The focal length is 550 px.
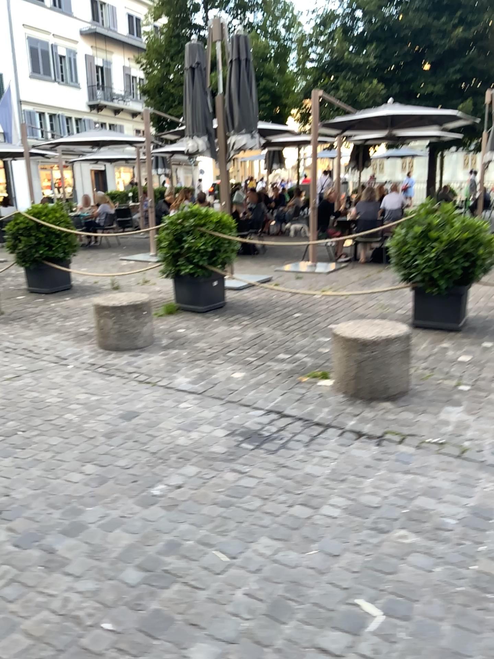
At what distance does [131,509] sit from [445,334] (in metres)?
3.41

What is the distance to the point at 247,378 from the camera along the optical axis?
3924 millimetres

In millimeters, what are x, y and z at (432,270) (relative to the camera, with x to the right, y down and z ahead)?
(1610, -449, 4781)

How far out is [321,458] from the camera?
2.75m

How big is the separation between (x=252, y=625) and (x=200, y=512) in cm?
65

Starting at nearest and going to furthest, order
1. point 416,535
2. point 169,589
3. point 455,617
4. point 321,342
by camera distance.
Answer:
1. point 455,617
2. point 169,589
3. point 416,535
4. point 321,342

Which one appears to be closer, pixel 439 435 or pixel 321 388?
pixel 439 435

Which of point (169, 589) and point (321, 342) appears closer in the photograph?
point (169, 589)

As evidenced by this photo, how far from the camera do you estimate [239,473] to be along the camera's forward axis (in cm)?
260

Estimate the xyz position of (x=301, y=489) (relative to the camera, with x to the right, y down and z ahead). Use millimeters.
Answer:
(245, 740, 2455)

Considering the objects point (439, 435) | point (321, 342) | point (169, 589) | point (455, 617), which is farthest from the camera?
point (321, 342)

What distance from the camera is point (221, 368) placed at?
4.15m

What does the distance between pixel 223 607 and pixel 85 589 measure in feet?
1.56

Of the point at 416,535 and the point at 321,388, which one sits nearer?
the point at 416,535

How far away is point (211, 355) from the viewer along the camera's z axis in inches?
176

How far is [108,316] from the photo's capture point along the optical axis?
15.3 feet

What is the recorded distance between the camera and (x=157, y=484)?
2.51 m

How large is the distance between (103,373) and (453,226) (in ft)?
10.6

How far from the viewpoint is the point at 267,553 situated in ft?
6.60

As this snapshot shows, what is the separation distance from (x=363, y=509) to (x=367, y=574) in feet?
1.34

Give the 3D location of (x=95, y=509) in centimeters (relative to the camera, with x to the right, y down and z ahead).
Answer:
(-63, 78, 231)

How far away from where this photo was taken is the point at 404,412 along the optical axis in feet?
10.8

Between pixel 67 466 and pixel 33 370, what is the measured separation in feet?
5.31
